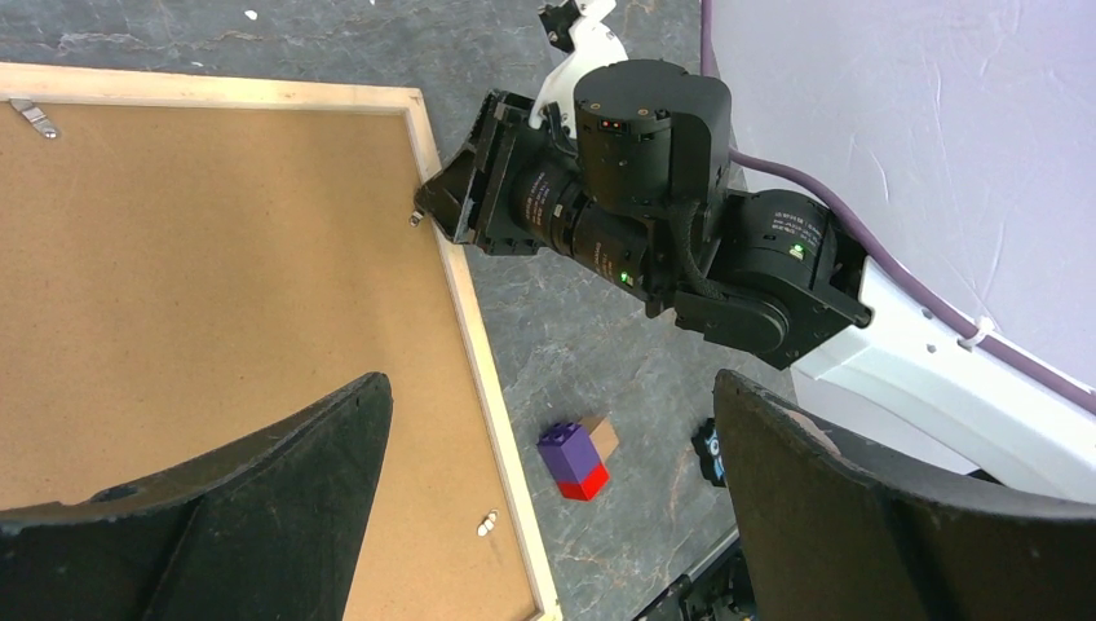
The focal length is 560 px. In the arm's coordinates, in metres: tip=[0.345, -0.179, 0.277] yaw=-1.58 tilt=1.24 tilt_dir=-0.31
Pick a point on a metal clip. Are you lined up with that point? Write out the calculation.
Metal clip: pixel (29, 110)
Going straight down, the gripper lands at: (274, 421)
Error right in the picture ≈ -0.134 m
Error up in the picture ≈ 0.151 m
Picture right, in the arm's axes = (cos(yaw), sin(yaw)) = (cos(-1.58), sin(-1.58)) = (-0.009, -1.000)
Picture up, in the arm's axes = (-sin(yaw), cos(yaw)) = (1.000, -0.009)
Move = error right × picture right + error up × picture up = -0.134 × (-0.009, -1.000) + 0.151 × (1.000, -0.009) = (0.152, 0.133) m
New position = tip + move = (0.345, -0.179) + (0.152, 0.133) = (0.497, -0.046) m
Length of the move = √(0.152² + 0.133²) = 0.202 m
Lined up (within 0.02 m)? 0.202 ≥ 0.02, so no
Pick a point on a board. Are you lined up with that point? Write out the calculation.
Board: pixel (226, 278)
Going straight down, the gripper lands at: (274, 421)
Error right in the picture ≈ -0.037 m
Error up in the picture ≈ 0.083 m
Picture right, in the arm's axes = (cos(yaw), sin(yaw)) = (cos(-1.58), sin(-1.58)) = (-0.009, -1.000)
Picture up, in the arm's axes = (-sin(yaw), cos(yaw)) = (1.000, -0.009)
Move = error right × picture right + error up × picture up = -0.037 × (-0.009, -1.000) + 0.083 × (1.000, -0.009) = (0.083, 0.036) m
New position = tip + move = (0.345, -0.179) + (0.083, 0.036) = (0.428, -0.143) m
Length of the move = √(0.083² + 0.036²) = 0.090 m
Lined up (within 0.02 m)? 0.090 ≥ 0.02, so no
